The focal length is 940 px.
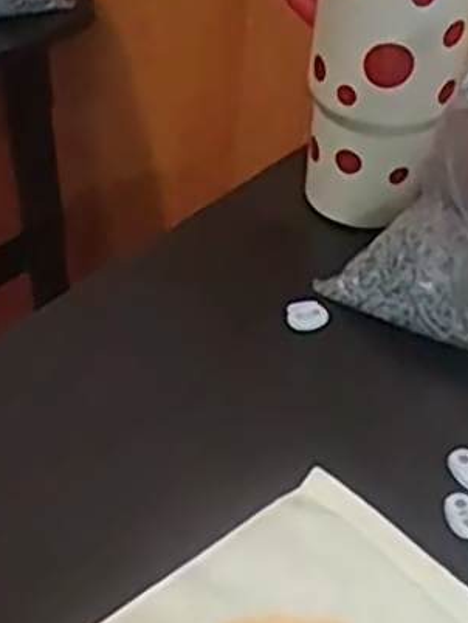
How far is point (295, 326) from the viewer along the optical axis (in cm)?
53.2

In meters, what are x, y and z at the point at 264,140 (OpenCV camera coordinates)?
(0.026, -0.151, 0.835)

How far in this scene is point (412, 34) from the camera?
496mm

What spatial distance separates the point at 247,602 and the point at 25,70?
0.535 metres

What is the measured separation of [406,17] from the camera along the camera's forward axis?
490 mm

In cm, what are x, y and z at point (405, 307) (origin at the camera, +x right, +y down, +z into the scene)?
(9.3, -0.2, 52.4)

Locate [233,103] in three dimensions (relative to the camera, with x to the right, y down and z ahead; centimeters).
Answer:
(-0.1, -17.4, 78.9)

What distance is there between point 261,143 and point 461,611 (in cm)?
51.2

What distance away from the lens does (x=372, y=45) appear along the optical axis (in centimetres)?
50.5

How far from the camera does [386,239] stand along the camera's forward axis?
538 millimetres

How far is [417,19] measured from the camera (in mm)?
490

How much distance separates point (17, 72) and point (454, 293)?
451 mm

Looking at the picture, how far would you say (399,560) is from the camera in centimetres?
43.0

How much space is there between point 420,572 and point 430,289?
154 mm

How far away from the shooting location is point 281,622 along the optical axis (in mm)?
401

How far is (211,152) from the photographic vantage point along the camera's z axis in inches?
32.43
